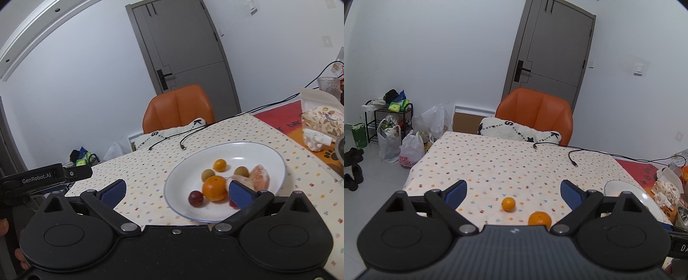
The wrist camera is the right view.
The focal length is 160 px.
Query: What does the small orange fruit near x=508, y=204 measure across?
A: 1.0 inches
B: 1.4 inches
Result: A: 1.0 inches
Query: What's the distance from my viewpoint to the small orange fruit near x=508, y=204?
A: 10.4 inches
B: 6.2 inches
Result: A: 10.4 inches
